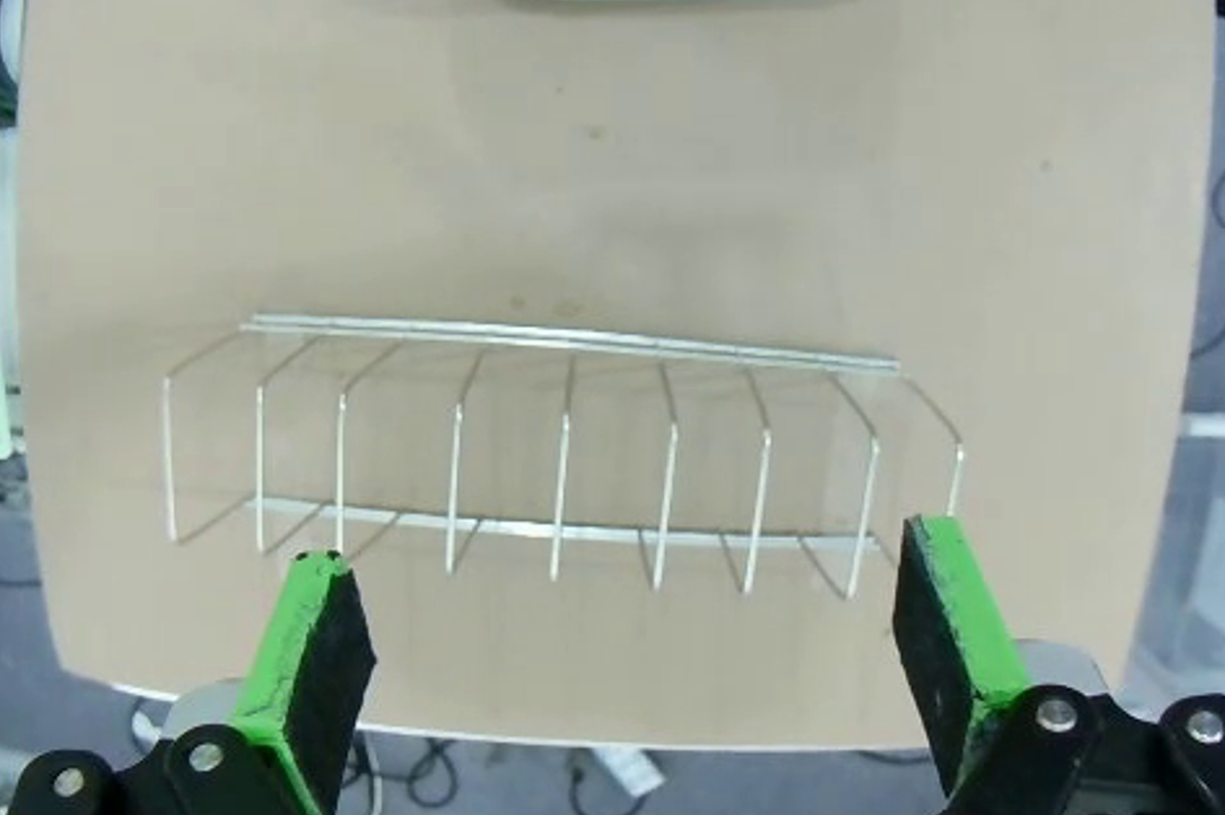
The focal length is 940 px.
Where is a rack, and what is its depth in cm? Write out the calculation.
Location: (515, 382)
Opposite edges: (551, 577), (570, 331)
Size in pixels = sqrt((570 - 551)^2 + (577 - 331)^2) = 247 px
Physical size: about 11.7 cm
Depth = focal length * physical size / size in pixels = 940 * 11.7 / 247 = 44.5 cm
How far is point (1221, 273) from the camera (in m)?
1.34
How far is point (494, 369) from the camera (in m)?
0.42
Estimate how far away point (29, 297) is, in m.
0.41
